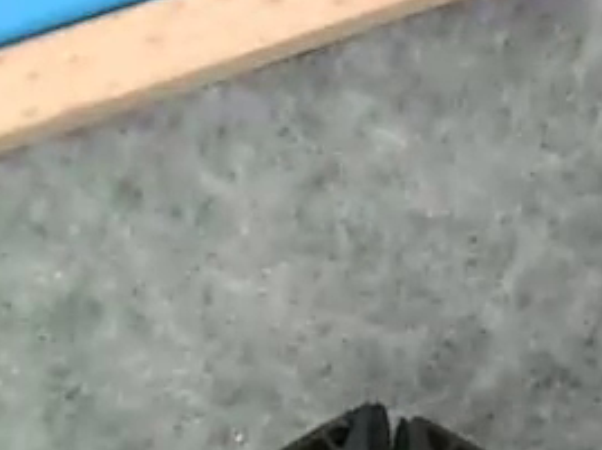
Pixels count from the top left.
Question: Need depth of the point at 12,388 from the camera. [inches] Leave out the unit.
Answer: 5.3

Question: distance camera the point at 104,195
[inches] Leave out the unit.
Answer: 5.4

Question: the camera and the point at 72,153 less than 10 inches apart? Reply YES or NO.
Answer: YES

